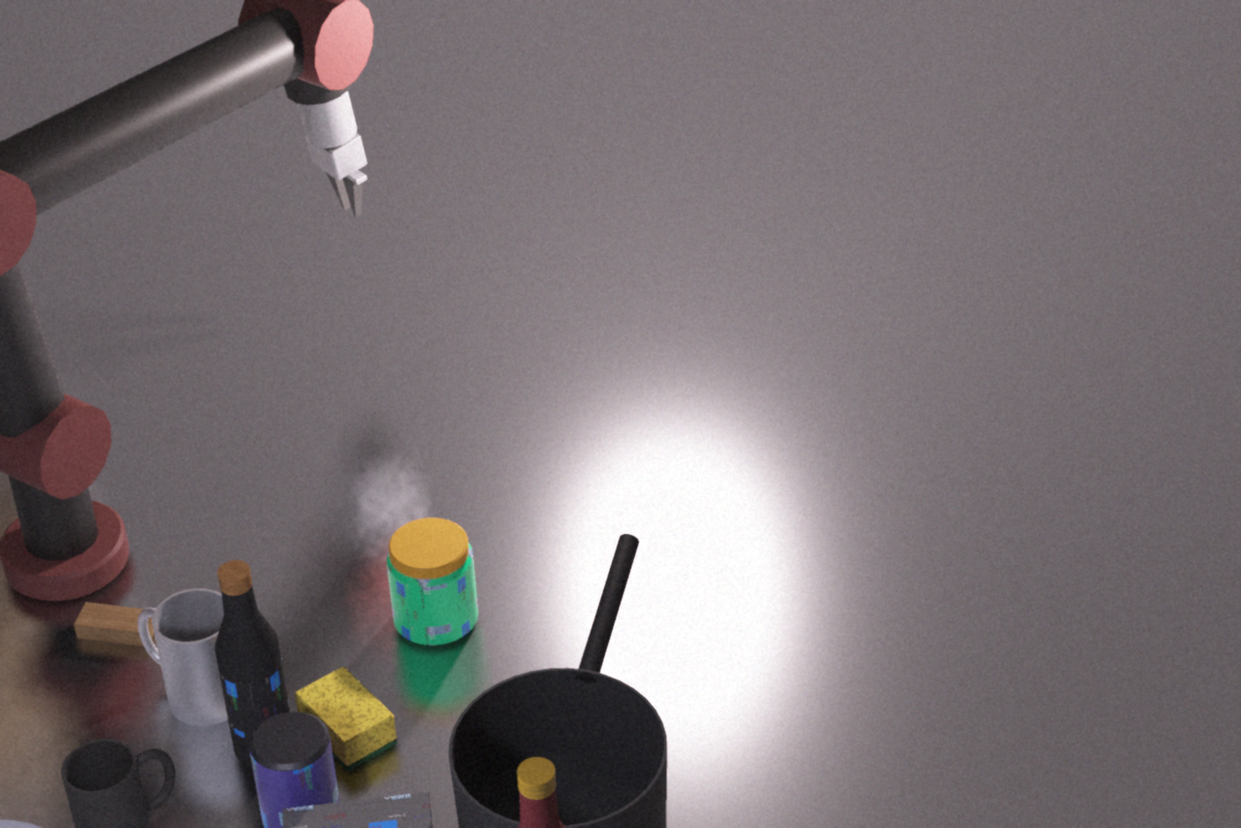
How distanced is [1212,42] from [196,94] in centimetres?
158.1

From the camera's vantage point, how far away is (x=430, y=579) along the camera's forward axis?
2347 millimetres

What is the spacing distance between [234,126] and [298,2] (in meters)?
0.692

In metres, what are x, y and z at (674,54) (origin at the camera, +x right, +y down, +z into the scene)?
(0.077, -0.512, 3.334)

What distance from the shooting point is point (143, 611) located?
2319mm

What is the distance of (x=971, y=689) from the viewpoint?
7.655 feet

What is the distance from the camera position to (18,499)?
7.974ft

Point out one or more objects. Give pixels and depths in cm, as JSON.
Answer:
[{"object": "jar", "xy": [431, 581], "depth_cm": 234.7}, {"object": "pot", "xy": [569, 731], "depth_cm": 225.7}]

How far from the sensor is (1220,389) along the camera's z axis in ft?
8.856

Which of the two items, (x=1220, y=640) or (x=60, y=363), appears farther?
(x=60, y=363)

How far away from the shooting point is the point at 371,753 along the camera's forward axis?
7.482 ft

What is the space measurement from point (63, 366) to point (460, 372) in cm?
47.7

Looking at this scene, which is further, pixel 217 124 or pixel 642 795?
pixel 217 124

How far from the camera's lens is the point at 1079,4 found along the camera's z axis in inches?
134.46

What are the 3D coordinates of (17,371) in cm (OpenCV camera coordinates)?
(-59.4, -4.2, 230.6)

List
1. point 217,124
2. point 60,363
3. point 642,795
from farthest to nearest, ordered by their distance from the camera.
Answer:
point 217,124, point 60,363, point 642,795

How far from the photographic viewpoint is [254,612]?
85.87 inches

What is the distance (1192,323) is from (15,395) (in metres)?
1.373
